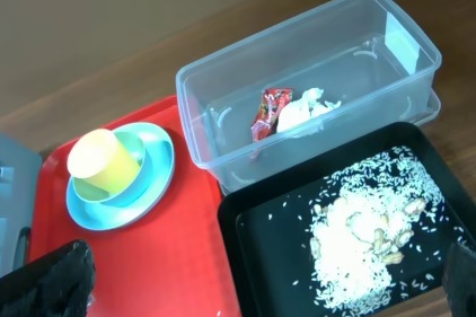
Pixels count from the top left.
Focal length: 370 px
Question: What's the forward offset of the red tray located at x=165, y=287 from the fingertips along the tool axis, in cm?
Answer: About 25.3 centimetres

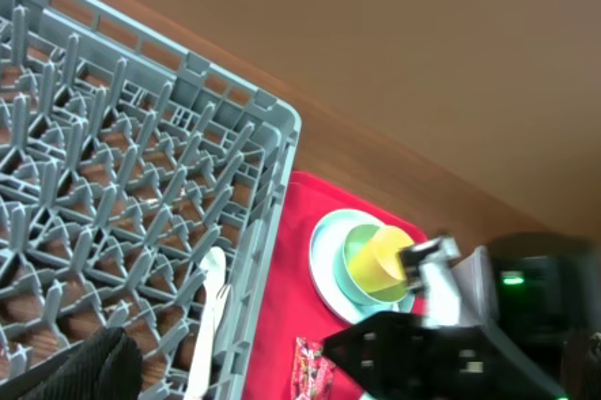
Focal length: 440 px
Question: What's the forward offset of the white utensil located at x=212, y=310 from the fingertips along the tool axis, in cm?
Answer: About 29.0 centimetres

